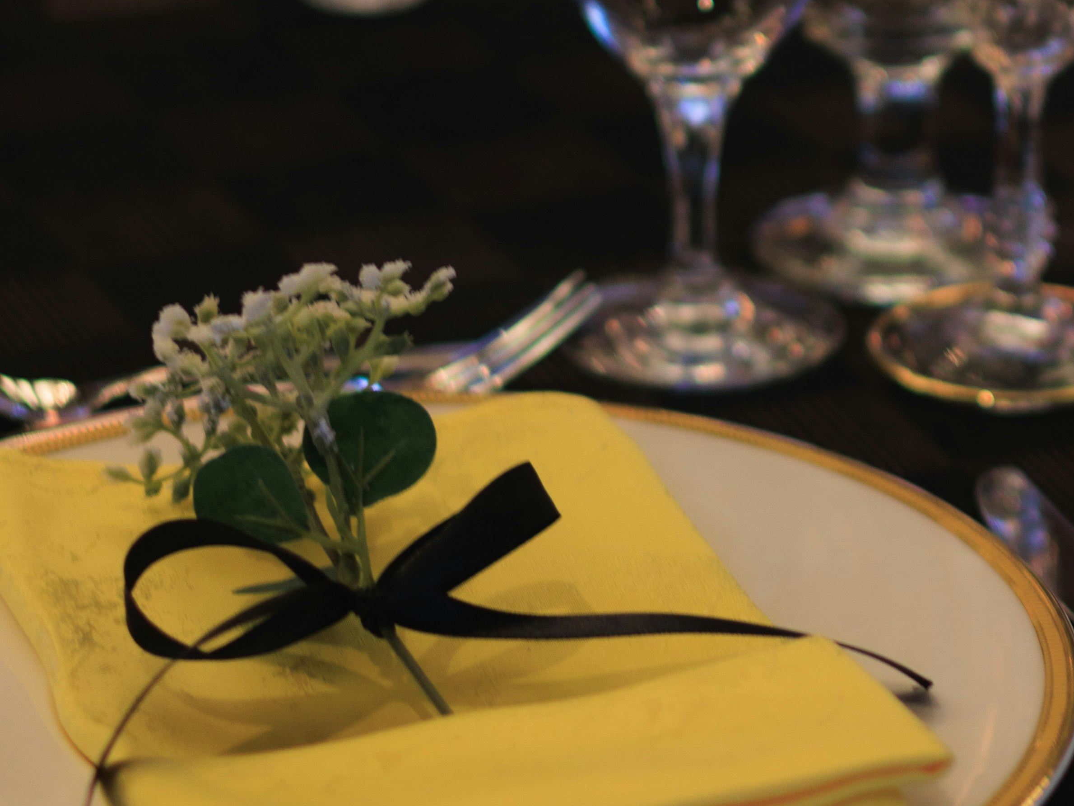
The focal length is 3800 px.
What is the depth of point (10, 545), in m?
0.715
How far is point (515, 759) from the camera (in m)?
0.658
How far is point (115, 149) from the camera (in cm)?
94.9
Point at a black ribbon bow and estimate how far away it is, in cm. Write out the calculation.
Location: (384, 600)
Endpoints: (131, 632), (924, 678)
Apparent span = √((924 - 131)² + (678 - 632)²) = 794 px
Physical span ≈ 14.6 cm
Depth = focal length · physical span / apparent span = 3800 · 14.6 / 794 = 69.9 cm
